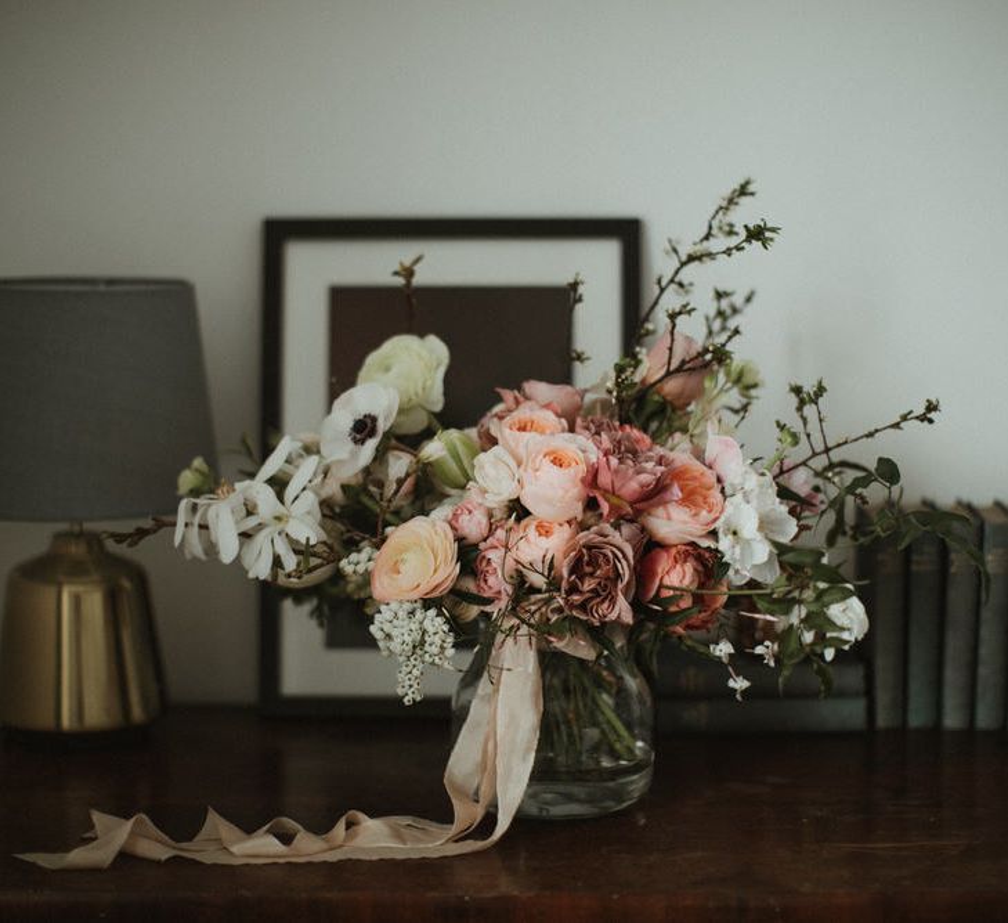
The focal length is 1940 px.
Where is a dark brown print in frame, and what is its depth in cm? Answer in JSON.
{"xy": [474, 363], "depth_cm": 163.5}
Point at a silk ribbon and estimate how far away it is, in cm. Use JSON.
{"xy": [358, 835], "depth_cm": 132.9}
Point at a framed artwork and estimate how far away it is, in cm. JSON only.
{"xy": [484, 343], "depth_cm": 163.2}
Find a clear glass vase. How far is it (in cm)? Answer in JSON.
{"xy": [581, 734], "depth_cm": 138.2}
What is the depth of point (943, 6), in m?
1.631
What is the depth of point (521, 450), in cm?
130.1
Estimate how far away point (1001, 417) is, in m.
1.665
